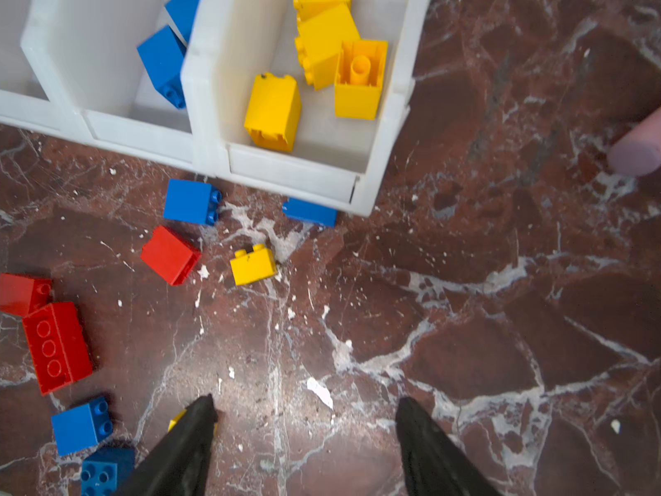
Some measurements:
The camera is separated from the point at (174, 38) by 209 millimeters.
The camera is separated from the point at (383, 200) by 229 millimeters.
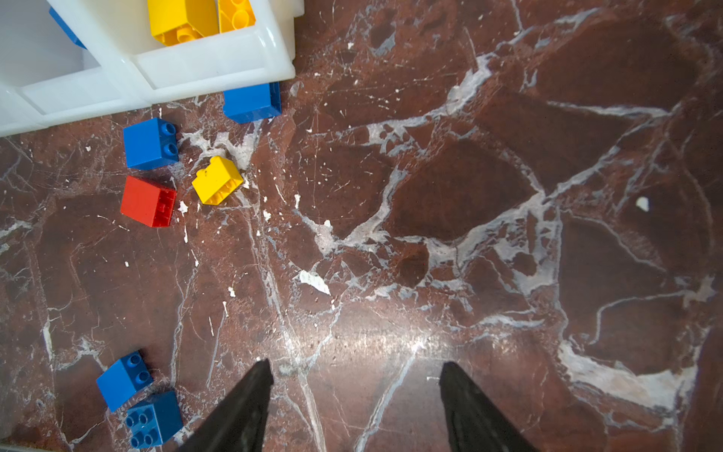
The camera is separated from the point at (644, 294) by 141 millimeters.
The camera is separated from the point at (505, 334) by 160 millimeters.
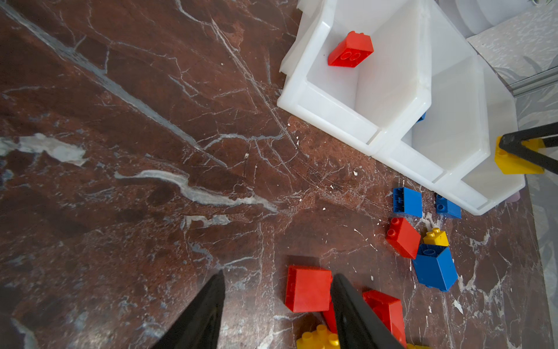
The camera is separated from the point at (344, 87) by 251 millimeters.
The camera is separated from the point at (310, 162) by 213 millimeters.
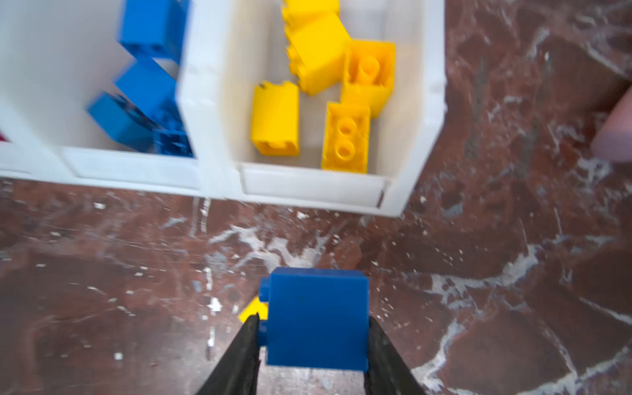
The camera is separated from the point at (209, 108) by 111 millimeters.
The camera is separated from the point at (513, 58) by 191 millimeters.
